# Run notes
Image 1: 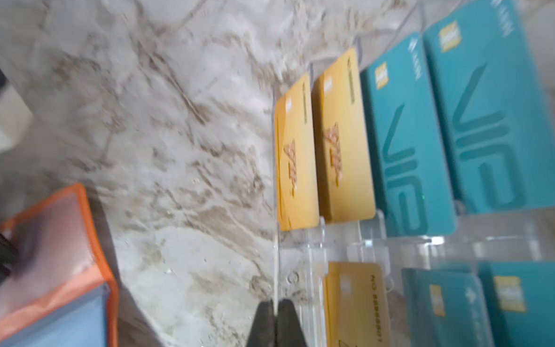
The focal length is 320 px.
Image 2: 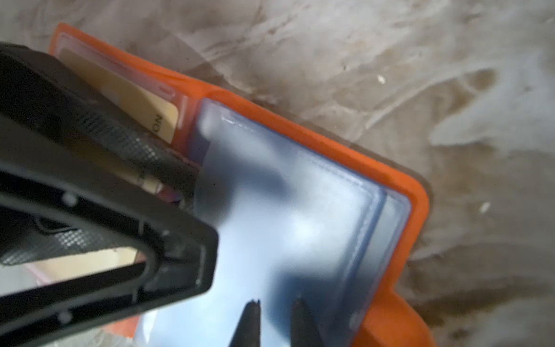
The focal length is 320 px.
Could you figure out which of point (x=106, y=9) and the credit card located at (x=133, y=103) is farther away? Point (x=106, y=9).
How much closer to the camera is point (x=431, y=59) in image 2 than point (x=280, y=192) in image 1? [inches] 5.2 in.
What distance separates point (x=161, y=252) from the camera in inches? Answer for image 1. 8.9 in.
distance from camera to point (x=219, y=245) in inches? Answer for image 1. 8.8 in.
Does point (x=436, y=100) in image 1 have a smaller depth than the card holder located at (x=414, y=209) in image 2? No.
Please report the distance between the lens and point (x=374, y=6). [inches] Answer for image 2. 3.3 in.
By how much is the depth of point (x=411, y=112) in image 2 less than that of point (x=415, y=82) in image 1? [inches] 2.3 in.
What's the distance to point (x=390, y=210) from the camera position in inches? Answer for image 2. 3.4 in.
